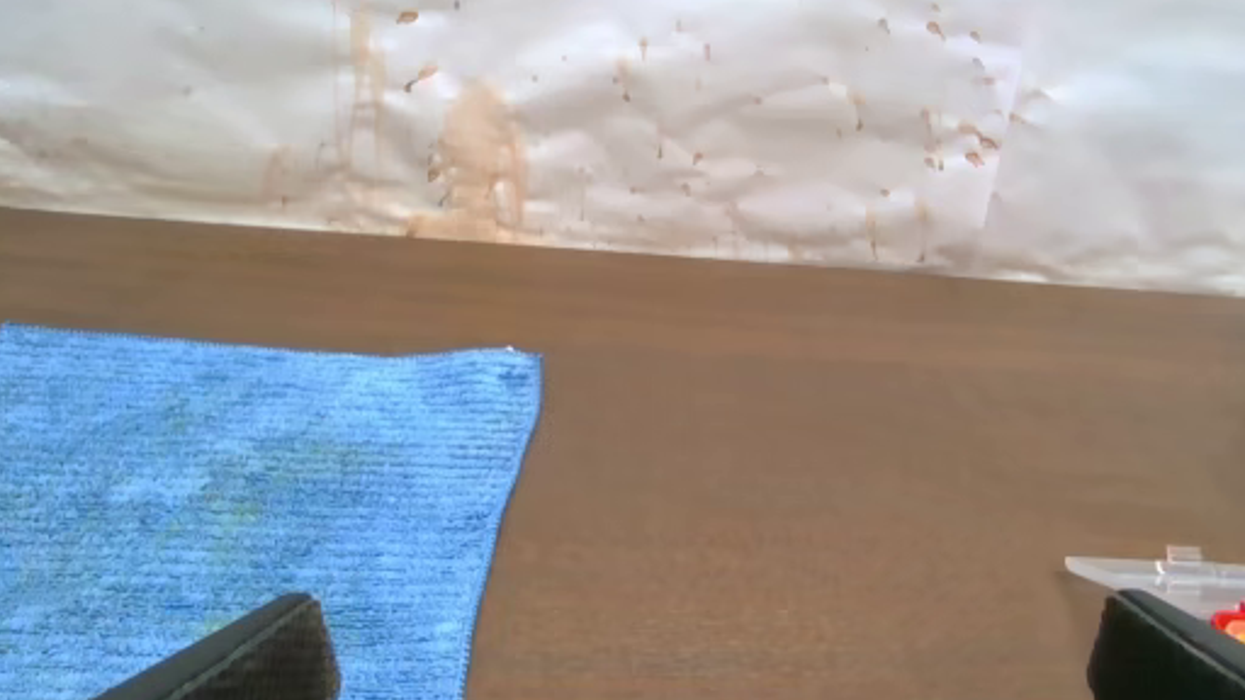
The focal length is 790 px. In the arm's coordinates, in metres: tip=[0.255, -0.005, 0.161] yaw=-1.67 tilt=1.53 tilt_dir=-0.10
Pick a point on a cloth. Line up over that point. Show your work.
Cloth: at (178, 480)
Going straight down, the gripper lands: below the picture
Error right in the picture ≈ -0.225 m
Error up in the picture ≈ 0.194 m
Picture right, in the arm's axes = (cos(yaw), sin(yaw)) = (cos(-1.67), sin(-1.67)) = (-0.099, -0.995)
Picture up, in the arm's axes = (-sin(yaw), cos(yaw)) = (0.995, -0.099)
Move = error right × picture right + error up × picture up = -0.225 × (-0.099, -0.995) + 0.194 × (0.995, -0.099) = (0.215, 0.205) m
Goal = tip + move = (0.255, -0.005) + (0.215, 0.205) = (0.470, 0.200) m
Length of the move = √(0.215² + 0.205²) = 0.297 m
Lined up before the move (within 0.02 m)? 0.297 ≥ 0.02, so no
